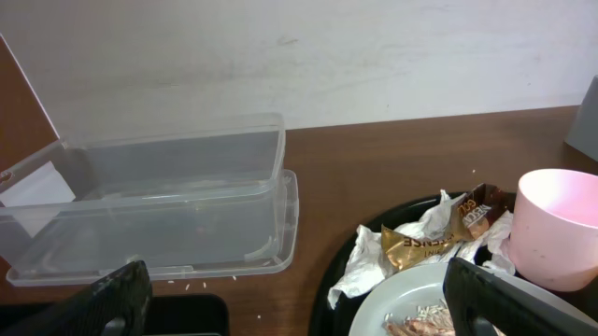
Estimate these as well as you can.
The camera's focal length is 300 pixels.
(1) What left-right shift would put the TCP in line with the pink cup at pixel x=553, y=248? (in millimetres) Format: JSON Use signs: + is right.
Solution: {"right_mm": 202}
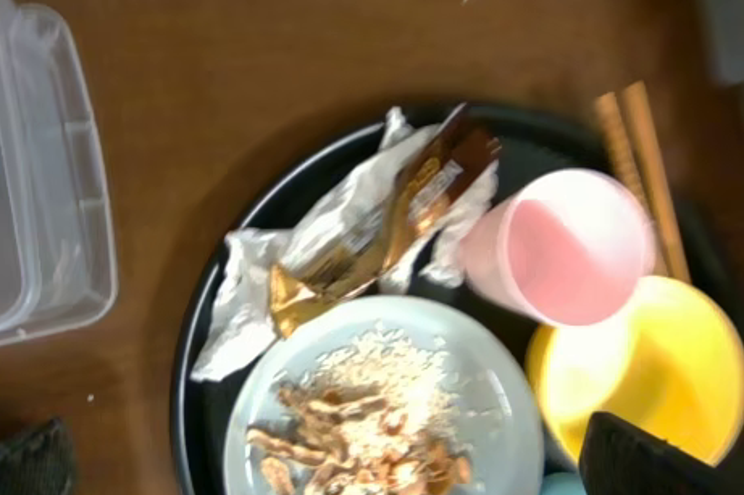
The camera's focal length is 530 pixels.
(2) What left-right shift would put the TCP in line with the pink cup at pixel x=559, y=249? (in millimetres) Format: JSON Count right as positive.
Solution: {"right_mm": 129}
